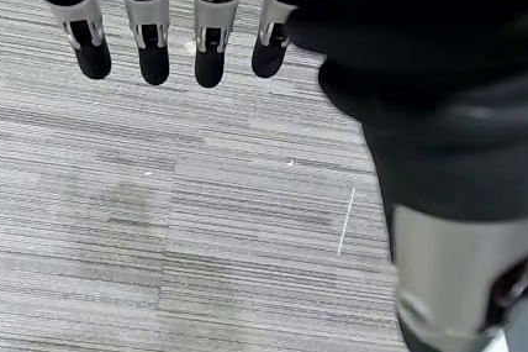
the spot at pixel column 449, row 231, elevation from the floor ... 61.0cm
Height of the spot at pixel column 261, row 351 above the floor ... 0.0cm
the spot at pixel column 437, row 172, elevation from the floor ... 61.9cm
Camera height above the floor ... 65.8cm
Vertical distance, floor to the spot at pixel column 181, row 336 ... 0.0cm
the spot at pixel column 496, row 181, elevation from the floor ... 62.0cm
